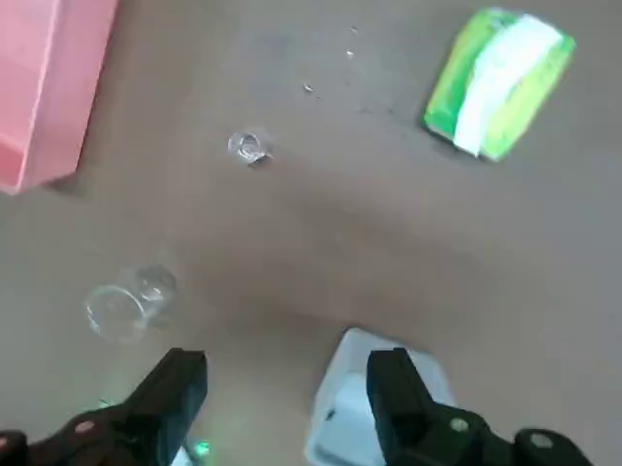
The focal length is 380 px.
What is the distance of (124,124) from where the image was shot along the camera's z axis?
509mm

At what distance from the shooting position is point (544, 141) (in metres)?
0.451

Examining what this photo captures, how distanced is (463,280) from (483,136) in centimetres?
20.4

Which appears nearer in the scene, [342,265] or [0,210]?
[342,265]

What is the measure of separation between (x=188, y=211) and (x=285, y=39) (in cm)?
25.8

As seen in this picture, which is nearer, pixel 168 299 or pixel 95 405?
pixel 168 299

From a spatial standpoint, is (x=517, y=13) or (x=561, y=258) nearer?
(x=517, y=13)

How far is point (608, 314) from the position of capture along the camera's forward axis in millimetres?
496

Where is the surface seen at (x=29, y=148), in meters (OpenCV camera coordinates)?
(-0.316, -0.095, 0.425)

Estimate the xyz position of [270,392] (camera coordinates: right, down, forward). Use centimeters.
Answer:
(-6.3, 25.1, 59.2)

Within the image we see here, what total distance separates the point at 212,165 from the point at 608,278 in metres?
0.540

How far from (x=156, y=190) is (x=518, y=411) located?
0.614m

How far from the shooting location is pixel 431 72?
17.60 inches

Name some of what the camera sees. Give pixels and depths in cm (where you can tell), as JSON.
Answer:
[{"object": "larger clear beaker", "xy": [124, 307]}, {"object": "green tissue pack", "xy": [498, 81], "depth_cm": 36.0}, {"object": "grey-white bin", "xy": [352, 409], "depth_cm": 56.9}]

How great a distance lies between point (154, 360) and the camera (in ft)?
1.980

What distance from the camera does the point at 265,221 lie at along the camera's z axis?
1.705ft

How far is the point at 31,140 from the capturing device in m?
0.424

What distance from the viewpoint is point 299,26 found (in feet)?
1.484
